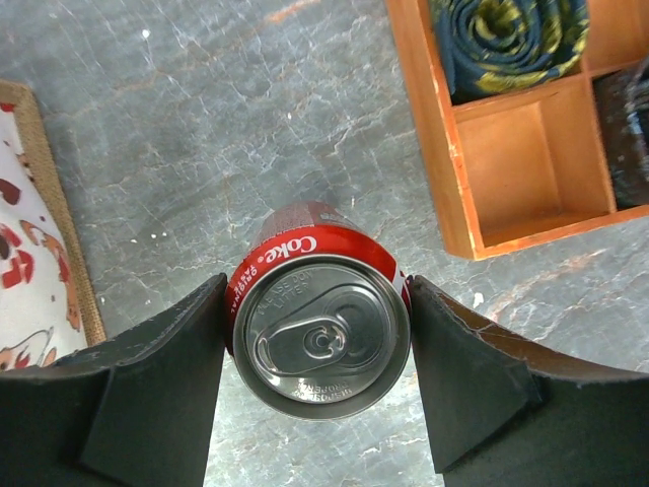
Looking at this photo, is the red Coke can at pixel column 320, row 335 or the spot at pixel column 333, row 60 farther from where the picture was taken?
the spot at pixel column 333, row 60
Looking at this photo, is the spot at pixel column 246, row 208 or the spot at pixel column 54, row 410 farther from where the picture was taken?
the spot at pixel column 246, row 208
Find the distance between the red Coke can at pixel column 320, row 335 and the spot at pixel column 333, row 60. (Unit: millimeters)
210 millimeters
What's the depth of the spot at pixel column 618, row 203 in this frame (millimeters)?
238 millimeters
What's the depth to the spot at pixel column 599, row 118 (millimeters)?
227 millimeters
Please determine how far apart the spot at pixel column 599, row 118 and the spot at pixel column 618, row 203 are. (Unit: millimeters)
53 millimeters
